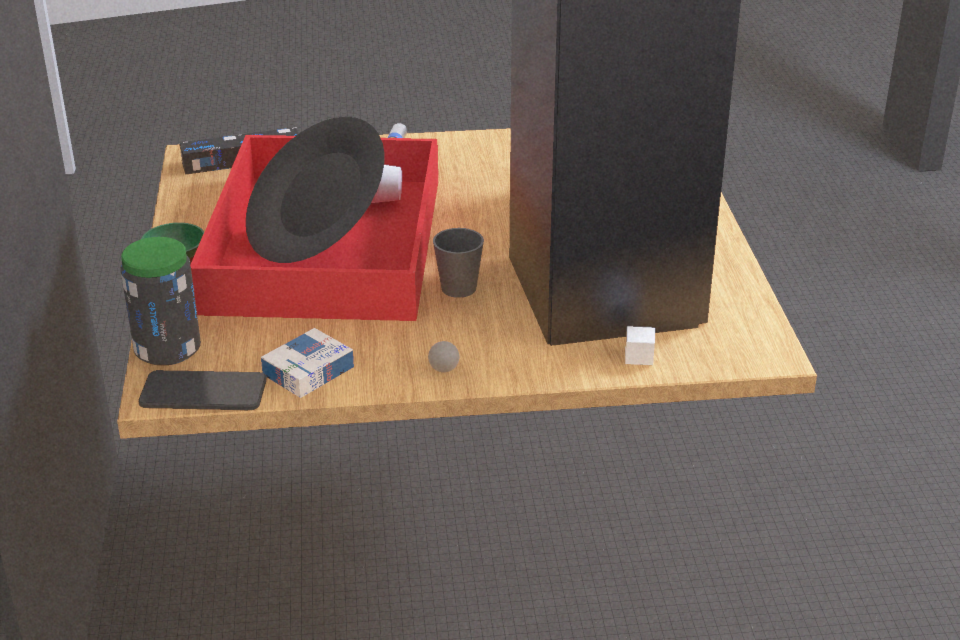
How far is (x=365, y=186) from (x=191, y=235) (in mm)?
296

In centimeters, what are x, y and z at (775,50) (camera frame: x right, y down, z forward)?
(90.8, -82.8, 435.0)

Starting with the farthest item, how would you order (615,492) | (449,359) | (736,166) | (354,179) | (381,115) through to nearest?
(381,115), (736,166), (615,492), (354,179), (449,359)

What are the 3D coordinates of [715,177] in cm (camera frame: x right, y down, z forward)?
(29.5, -17.8, 177.0)

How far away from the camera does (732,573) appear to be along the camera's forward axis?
2.436 m

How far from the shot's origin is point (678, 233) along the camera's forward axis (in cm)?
179.9

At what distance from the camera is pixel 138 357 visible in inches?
71.70

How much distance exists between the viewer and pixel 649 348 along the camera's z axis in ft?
5.910

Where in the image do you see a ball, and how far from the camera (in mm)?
(443,356), 1779 mm

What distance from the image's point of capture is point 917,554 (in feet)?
8.118

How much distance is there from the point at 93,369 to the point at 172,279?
830 millimetres

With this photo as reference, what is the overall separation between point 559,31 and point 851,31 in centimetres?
311.2

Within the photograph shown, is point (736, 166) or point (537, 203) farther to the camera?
point (736, 166)

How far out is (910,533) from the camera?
2.520m

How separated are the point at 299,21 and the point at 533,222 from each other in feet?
9.526

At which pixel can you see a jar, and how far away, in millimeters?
(160, 301), 1759 millimeters

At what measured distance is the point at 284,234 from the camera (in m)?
1.995

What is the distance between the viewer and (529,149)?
71.94 inches

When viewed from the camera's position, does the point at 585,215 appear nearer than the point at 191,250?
Yes
